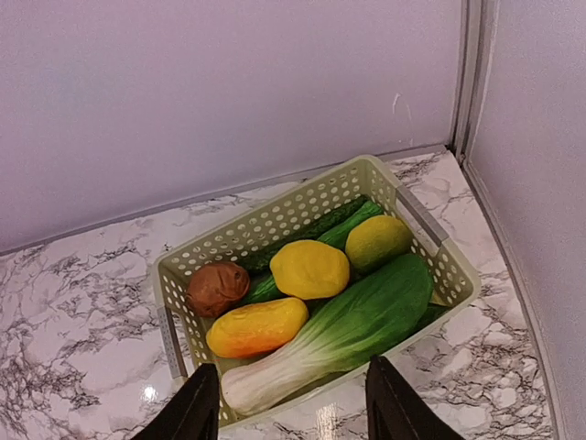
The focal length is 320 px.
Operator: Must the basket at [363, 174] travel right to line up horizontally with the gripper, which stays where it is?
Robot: no
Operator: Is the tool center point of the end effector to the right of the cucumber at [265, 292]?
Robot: yes
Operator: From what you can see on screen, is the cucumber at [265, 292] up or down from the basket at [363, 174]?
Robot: down
